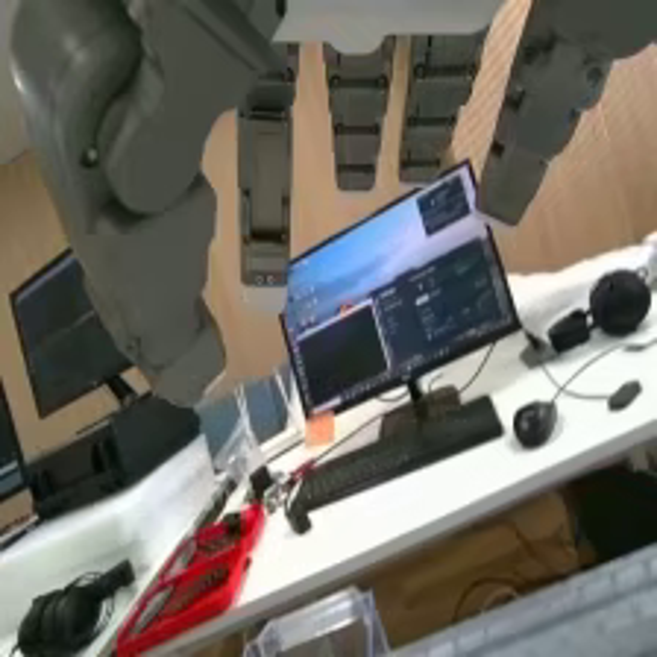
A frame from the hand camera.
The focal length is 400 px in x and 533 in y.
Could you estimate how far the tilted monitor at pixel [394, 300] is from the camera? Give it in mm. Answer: Approximately 975 mm
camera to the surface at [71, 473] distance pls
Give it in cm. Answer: Approximately 106.5 cm
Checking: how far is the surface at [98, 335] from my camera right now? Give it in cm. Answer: Approximately 115.1 cm
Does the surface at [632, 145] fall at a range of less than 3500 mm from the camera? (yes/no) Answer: Yes
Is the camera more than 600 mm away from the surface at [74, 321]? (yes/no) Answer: Yes
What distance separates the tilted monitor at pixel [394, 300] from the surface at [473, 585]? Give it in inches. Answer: Approximately 41.2 in
